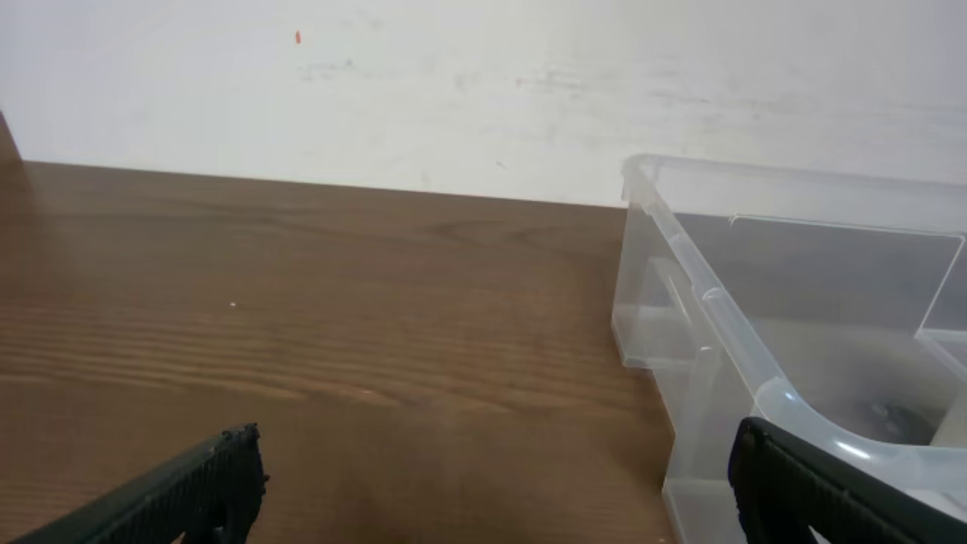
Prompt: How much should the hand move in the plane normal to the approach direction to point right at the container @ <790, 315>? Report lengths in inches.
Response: Move the gripper 10.3 inches to the right and 5.7 inches down.

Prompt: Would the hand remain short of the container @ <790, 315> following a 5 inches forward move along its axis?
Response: Yes

